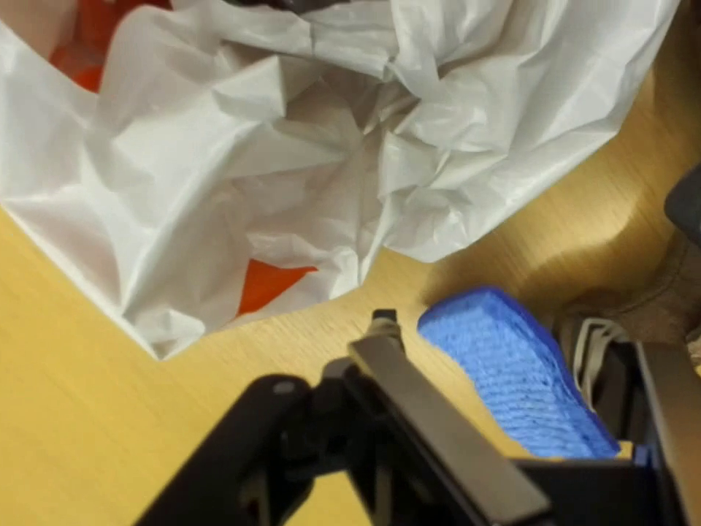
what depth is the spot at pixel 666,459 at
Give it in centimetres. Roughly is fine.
9 centimetres
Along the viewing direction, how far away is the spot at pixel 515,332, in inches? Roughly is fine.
9 inches
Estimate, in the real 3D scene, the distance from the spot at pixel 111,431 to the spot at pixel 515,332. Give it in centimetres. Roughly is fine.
30 centimetres
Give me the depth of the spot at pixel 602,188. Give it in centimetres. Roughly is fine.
27 centimetres
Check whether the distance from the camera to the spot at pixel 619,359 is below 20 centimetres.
yes
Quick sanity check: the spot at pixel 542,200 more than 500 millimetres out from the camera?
no
